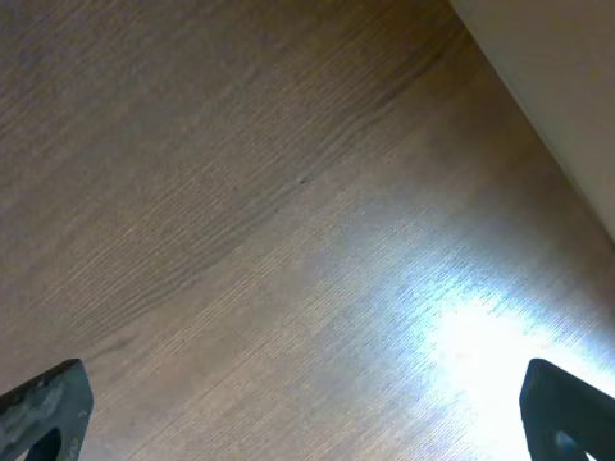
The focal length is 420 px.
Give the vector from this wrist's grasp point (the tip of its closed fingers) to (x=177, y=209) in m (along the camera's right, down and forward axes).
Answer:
(-0.102, -0.051, 0.229)

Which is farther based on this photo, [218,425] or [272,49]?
[218,425]

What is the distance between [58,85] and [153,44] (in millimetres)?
74

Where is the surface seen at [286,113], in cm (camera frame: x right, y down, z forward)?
(-1.7, -9.2, 32.8)

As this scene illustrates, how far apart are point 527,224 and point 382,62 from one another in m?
0.194

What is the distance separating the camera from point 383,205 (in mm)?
350

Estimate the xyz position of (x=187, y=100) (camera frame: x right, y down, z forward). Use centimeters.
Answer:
(-9.1, -9.9, 31.5)

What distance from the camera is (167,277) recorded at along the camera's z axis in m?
0.330

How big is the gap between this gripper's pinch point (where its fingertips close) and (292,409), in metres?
0.293

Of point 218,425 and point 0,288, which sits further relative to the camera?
point 218,425

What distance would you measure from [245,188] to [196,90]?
0.083 m

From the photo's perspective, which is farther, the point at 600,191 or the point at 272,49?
the point at 600,191

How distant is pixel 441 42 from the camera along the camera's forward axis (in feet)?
1.113

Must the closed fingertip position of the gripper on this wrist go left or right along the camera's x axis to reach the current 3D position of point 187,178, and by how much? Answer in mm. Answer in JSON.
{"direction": "left", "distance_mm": 93}

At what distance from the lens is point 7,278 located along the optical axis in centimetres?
31.2

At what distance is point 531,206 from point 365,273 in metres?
0.163

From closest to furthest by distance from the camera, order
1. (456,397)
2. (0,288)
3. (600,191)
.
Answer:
(0,288), (600,191), (456,397)

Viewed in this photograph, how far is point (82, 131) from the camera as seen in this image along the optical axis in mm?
306

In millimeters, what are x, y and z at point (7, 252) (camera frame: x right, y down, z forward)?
(-224, 17, 309)

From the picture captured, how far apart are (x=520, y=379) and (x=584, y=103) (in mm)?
254

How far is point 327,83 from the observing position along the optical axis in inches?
12.97

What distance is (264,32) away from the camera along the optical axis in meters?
0.317

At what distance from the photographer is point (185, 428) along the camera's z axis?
0.348m

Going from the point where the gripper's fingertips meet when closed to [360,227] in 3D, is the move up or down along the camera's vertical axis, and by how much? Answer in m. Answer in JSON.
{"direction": "up", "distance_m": 0.037}

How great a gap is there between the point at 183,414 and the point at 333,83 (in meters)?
0.298

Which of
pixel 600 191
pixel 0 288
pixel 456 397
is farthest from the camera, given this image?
pixel 456 397

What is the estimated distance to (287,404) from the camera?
0.360 m
